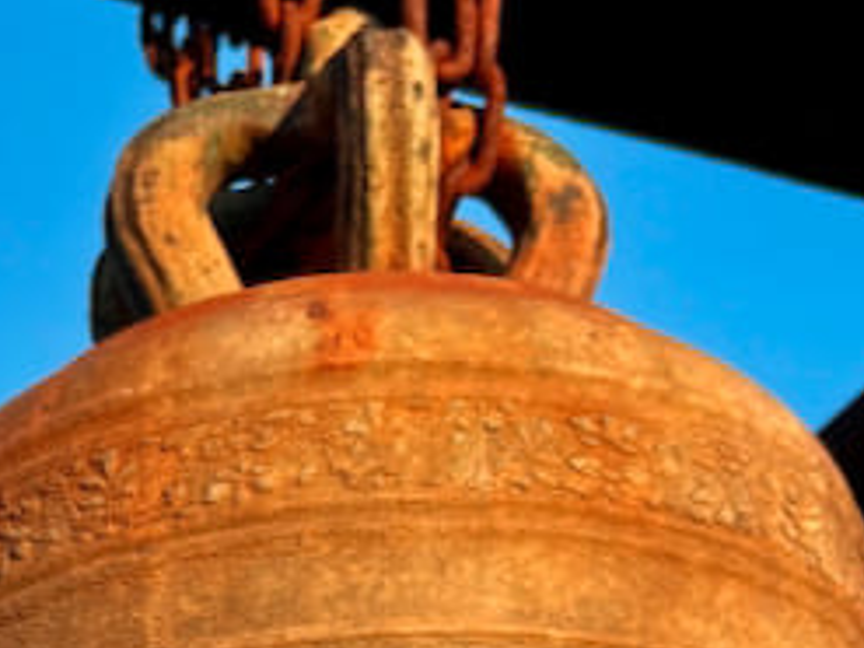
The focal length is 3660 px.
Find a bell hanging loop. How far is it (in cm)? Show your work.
Location: (334, 187)
Opposite edges: (110, 201), (585, 173)
Span in pixels = √((585 - 110)² + (201 - 173)²) = 476 px
True span ≈ 20.3 cm
Distance = focal length × true span / span in pixels = 3660 × 20.3 / 476 = 156.1 cm
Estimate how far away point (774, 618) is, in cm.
147.6
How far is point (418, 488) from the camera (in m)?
1.432
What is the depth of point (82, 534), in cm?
146.3
